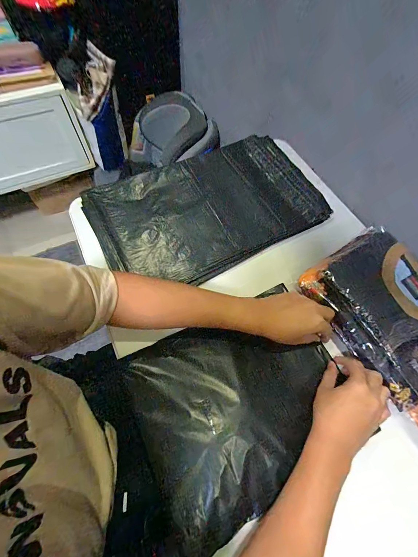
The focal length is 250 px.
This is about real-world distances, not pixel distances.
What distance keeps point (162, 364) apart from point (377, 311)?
363mm

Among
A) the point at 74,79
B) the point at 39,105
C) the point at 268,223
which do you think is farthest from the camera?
the point at 74,79

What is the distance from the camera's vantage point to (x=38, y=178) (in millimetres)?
1176

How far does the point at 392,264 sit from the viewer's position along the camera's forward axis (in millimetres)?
444

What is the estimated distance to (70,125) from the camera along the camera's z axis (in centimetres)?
106.1

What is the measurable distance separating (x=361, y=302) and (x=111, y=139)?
1252 millimetres

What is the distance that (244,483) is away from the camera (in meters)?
0.34

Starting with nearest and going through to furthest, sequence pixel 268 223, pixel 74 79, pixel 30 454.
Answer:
pixel 30 454, pixel 268 223, pixel 74 79

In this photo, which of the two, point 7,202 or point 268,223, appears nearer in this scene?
point 268,223

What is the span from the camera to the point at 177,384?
1.312 ft

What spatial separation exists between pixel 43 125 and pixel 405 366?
4.574 ft

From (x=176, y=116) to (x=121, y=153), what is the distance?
340mm

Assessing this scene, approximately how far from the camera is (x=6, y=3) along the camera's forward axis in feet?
2.97

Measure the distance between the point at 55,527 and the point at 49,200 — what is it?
61.82 inches

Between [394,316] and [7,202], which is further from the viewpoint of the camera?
[7,202]

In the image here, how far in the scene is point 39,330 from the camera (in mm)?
294

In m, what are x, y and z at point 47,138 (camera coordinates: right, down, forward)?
(-0.684, -0.590, 1.070)

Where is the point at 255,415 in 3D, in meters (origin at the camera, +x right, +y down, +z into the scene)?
(0.068, 0.203, 0.374)

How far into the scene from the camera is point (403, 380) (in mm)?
390

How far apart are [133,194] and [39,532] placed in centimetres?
53.8

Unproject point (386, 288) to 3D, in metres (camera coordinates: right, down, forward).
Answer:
(0.302, 0.017, 0.431)

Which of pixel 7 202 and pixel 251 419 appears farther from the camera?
pixel 7 202

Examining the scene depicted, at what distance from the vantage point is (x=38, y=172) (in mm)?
1145
